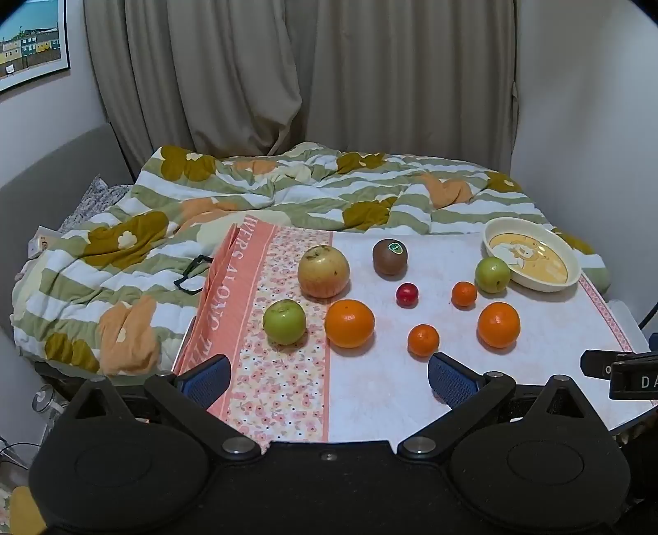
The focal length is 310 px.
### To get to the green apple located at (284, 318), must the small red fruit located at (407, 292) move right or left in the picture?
Left.

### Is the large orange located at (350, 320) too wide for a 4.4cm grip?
Yes.

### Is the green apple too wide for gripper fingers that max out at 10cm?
No.

